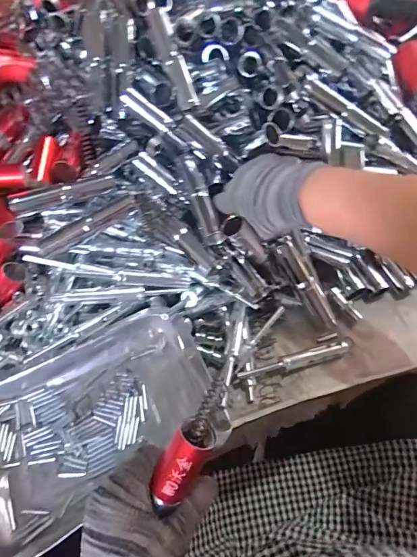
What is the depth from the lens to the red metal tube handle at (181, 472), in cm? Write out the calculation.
Edges: (207, 422), (154, 509)
True span parallel to the image plane ~ 7.3 cm
Span in the image = sqrt((207 - 154)**2 + (509 - 422)**2) = 102 px
Focal length ~ 380 px
Distance from the camera = focal length * true span / span in the image = 380 * 7.3 / 102 = 27.2 cm
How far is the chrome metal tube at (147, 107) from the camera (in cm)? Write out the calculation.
Edges: (122, 94), (168, 129)
True span parallel to the image plane ~ 7.4 cm
Span in the image = sqrt((168 - 122)**2 + (129 - 94)**2) = 58 px
Distance from the camera = focal length * true span / span in the image = 380 * 7.4 / 58 = 48.5 cm
